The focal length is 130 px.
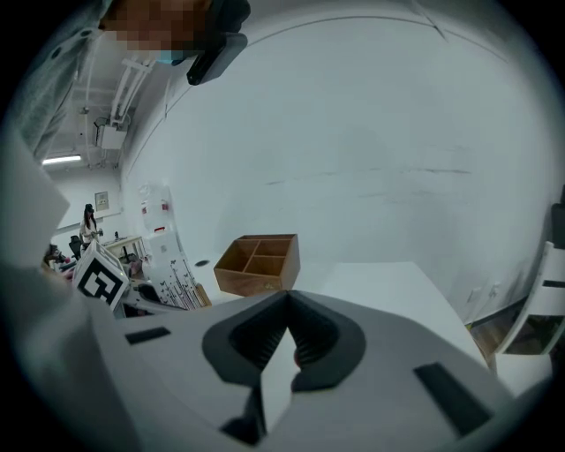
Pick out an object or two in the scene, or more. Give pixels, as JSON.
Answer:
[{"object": "ceiling strip light", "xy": [61, 160]}]

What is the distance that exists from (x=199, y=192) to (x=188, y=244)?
546mm

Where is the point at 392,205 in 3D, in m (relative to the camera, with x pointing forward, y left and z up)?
(0.485, -0.462, 0.089)

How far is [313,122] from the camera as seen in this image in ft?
1.71

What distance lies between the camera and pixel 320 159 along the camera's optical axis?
1.824 feet

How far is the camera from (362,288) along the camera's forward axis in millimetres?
301

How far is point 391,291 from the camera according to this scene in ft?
0.86

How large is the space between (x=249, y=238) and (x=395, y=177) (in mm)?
645

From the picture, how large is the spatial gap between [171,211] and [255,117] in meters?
1.19

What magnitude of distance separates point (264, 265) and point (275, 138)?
1.973 ft

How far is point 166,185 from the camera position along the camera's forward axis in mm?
1065

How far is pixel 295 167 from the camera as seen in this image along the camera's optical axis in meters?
0.60

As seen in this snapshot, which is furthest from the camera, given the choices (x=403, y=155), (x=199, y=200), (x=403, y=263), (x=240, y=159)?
(x=199, y=200)

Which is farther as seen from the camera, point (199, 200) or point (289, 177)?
point (199, 200)

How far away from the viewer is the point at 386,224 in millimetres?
511

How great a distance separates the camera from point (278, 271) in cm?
35.9

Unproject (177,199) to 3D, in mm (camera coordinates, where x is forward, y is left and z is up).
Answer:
(1026, 992, 239)
